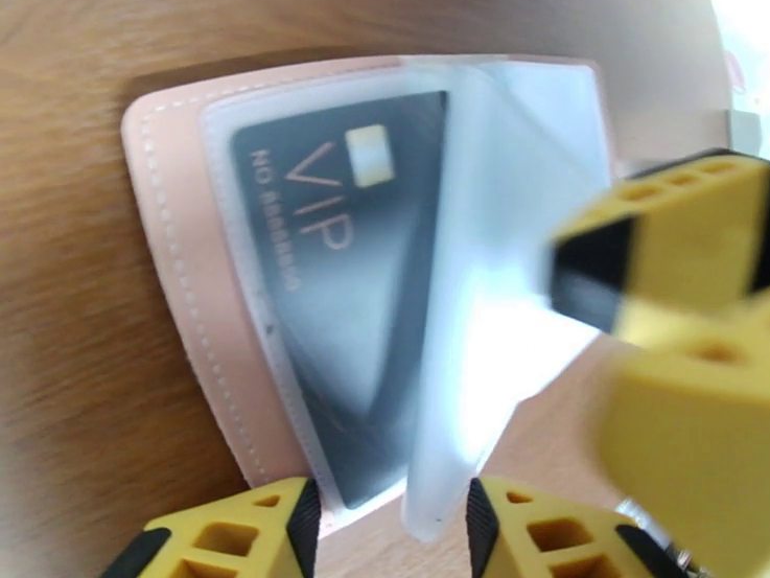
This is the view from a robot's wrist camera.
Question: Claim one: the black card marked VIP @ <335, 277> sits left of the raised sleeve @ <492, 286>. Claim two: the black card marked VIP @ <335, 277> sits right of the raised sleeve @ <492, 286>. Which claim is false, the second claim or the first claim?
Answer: The second claim

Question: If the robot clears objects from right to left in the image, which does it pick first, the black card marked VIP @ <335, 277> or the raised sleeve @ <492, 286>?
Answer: The raised sleeve

